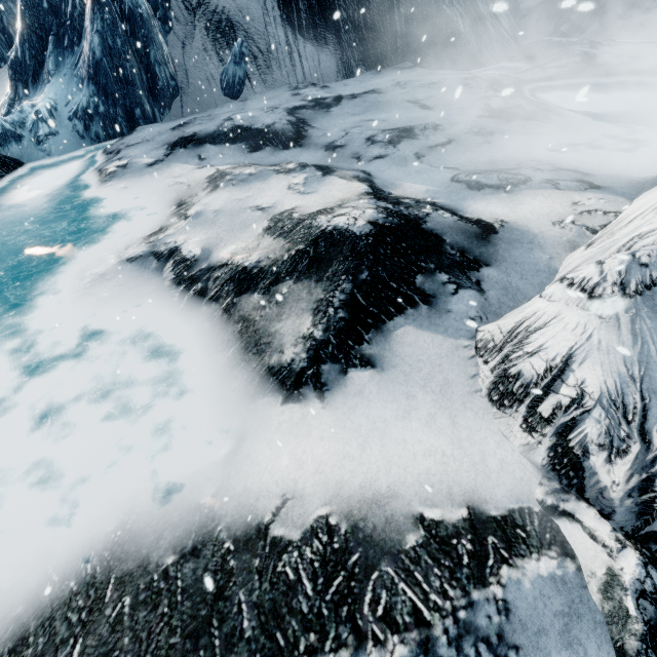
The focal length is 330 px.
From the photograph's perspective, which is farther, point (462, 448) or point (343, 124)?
point (343, 124)

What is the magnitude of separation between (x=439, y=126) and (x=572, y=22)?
2102cm

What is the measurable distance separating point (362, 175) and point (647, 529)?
757 cm

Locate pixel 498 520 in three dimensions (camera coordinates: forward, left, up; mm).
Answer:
(2705, -1399, -1585)

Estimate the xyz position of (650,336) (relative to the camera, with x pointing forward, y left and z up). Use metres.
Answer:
(2.96, -2.90, -0.07)

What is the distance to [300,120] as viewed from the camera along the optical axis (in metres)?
11.3

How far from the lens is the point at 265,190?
287 inches

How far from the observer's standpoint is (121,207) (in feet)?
28.2

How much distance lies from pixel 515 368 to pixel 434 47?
20.4 m

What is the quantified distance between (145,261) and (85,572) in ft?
16.5

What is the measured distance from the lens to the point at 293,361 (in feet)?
13.3

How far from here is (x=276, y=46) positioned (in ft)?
50.5

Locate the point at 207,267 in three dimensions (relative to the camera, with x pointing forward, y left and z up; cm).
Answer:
(569, 209, 106)

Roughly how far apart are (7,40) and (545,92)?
30239 mm

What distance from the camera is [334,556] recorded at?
258cm

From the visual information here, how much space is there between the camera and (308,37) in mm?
15953

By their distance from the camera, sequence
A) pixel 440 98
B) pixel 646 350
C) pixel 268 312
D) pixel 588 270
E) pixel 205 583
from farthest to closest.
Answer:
1. pixel 440 98
2. pixel 268 312
3. pixel 588 270
4. pixel 646 350
5. pixel 205 583

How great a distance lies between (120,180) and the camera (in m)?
9.84

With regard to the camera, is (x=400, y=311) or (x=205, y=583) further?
(x=400, y=311)

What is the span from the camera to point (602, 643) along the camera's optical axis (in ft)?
7.10

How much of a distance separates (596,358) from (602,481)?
1034 mm

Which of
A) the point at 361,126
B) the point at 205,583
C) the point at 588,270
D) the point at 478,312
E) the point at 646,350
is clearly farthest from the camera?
the point at 361,126

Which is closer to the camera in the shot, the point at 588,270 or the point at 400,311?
the point at 588,270
